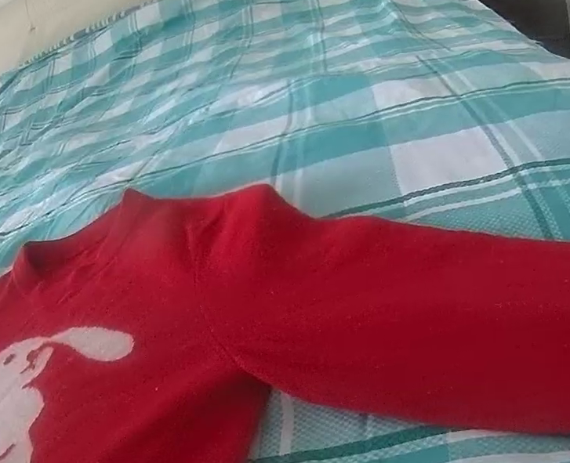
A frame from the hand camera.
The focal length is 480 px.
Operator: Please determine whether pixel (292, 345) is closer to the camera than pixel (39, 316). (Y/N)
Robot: Y
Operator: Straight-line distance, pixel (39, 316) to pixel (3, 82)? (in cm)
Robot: approx 153.9 centimetres
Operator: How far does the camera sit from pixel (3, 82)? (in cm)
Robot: 149.5 centimetres from the camera.
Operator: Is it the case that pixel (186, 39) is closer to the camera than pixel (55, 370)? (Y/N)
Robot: N
